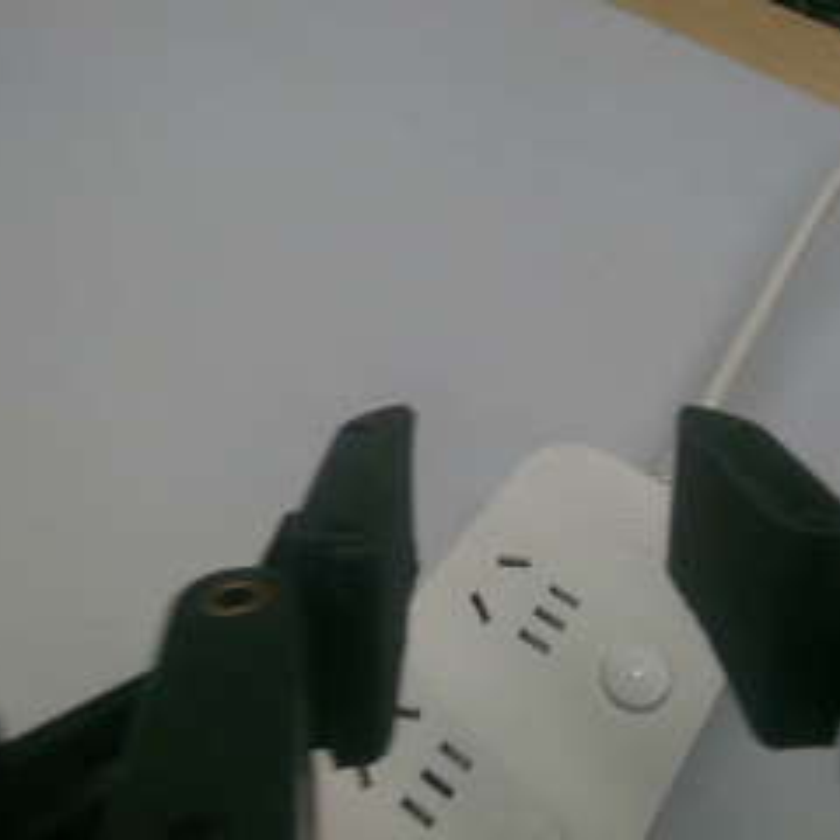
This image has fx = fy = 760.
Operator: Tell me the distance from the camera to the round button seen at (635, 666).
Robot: Roughly 0.162 m
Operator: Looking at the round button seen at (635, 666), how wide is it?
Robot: Roughly 0.014 m
